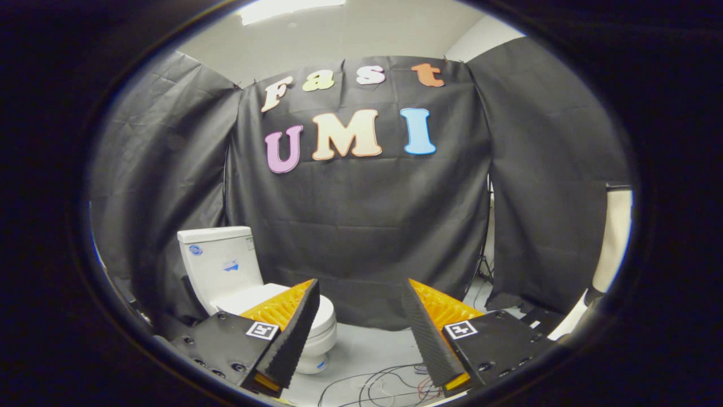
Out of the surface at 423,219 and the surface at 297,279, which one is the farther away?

surface at 297,279

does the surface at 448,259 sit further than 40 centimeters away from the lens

Yes

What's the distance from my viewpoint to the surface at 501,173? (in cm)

66.9

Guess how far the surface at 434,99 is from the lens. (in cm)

72.0

